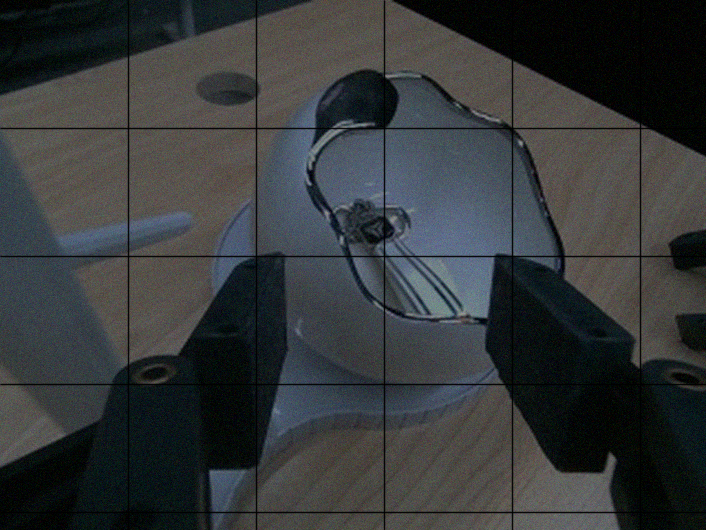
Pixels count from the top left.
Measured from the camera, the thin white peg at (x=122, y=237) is 11.0 cm away.
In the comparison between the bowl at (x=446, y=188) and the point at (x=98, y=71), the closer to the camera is the bowl at (x=446, y=188).
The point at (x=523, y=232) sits 22.4 cm from the camera.
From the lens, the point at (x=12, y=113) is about 32.8 cm away.
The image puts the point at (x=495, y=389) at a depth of 23.8 cm.
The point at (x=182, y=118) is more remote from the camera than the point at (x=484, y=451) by 13.0 cm.
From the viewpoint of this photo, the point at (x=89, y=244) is 10.0 cm away.
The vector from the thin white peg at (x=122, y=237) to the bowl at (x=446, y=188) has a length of 17.0 cm.
